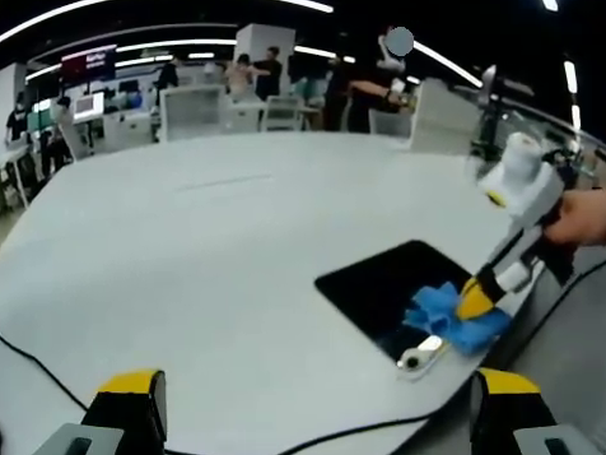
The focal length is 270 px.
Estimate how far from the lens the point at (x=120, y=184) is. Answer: ~584mm
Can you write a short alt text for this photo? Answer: A hand-held gripper with yellow tips holds a blue cloth over a black mat on a white table, with people in the background.
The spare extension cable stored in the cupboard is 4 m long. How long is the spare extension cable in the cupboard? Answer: 4 m
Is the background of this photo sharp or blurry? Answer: The background is somewhat blurry, with the people and furniture lacking fine detail.
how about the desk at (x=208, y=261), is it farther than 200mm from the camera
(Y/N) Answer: Y
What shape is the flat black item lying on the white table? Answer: Roughly rectangular, with rounded corners
